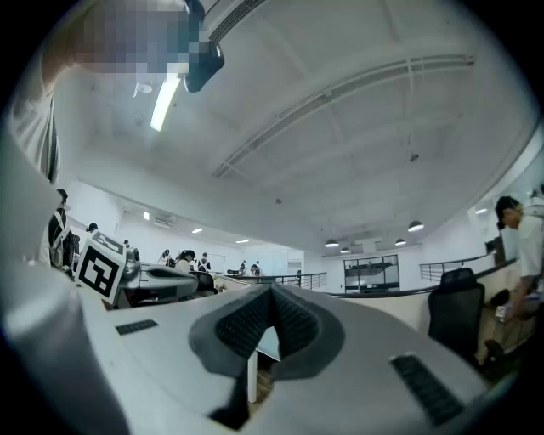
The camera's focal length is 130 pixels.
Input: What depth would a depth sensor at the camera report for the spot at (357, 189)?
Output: That's 3.46 m.
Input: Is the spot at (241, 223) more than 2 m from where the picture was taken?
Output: Yes
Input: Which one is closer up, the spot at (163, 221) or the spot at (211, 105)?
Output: That's the spot at (211, 105).
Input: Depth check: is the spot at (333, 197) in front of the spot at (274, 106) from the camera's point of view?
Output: No
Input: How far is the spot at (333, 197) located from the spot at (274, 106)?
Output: About 3.31 m.
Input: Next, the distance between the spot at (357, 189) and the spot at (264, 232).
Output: Best guess: 3.18 m.
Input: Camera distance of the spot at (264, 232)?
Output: About 4.02 m.
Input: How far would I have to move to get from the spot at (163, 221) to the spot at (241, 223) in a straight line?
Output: Straight line: 4.82 m.
